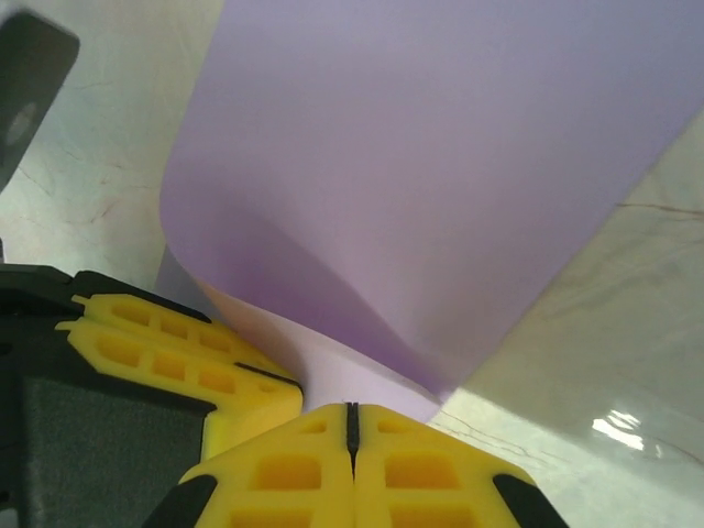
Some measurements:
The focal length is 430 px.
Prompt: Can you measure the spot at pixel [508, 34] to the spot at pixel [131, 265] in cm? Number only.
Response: 14.1

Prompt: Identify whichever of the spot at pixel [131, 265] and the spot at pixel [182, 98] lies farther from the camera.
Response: spot at pixel [131, 265]

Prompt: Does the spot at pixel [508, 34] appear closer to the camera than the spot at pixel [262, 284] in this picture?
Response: yes

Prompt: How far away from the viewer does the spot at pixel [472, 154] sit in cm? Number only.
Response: 8.9

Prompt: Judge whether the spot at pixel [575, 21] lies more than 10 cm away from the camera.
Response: no

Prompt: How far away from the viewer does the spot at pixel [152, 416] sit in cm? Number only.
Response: 8.7

